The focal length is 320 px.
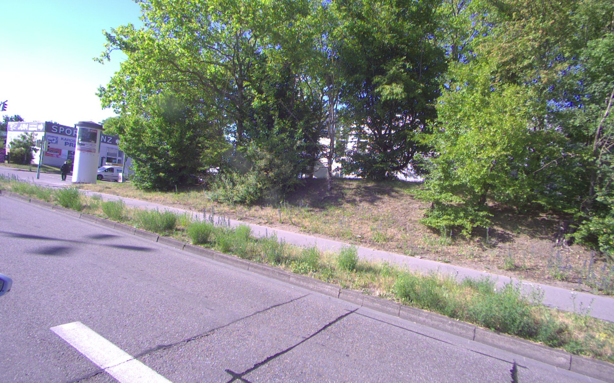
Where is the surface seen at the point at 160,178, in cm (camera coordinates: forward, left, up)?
(1713, 805, 114)

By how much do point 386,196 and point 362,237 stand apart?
3.76 meters

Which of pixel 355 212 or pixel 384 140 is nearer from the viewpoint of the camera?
pixel 355 212

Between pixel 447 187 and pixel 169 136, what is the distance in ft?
43.4

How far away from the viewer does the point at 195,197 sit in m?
15.6

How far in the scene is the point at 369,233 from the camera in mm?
10469

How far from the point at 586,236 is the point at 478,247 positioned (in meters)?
2.43

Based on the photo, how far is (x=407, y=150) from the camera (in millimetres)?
13595

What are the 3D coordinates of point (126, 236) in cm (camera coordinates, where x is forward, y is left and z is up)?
(803, 463, -91)

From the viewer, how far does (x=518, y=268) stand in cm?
779

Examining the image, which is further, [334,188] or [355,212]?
[334,188]

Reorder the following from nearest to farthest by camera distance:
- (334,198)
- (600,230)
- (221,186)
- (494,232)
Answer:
(600,230) < (494,232) < (334,198) < (221,186)

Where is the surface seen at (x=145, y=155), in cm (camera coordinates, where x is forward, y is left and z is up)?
(1673, 863, 226)

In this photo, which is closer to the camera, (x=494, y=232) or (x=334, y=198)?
(x=494, y=232)

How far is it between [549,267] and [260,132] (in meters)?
11.9

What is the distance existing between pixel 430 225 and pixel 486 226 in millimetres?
1524

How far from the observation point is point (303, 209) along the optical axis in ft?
42.0

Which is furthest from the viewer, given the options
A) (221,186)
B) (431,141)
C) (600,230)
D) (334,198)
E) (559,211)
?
(221,186)

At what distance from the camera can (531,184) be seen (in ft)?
29.9

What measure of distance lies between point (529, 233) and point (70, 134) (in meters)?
58.2

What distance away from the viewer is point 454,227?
10270mm

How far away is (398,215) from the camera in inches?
455

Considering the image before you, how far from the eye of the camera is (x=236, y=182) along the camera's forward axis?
1458 cm
